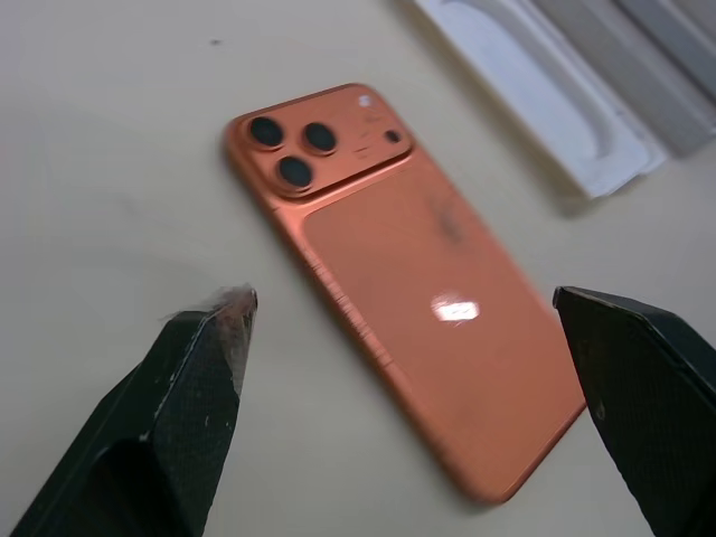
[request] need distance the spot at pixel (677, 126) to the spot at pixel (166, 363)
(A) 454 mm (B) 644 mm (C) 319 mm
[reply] C
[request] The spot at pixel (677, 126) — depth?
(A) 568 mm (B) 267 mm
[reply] B
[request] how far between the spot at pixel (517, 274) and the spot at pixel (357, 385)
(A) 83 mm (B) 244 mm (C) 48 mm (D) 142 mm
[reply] A
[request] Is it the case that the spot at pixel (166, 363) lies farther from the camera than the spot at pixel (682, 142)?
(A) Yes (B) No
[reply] B
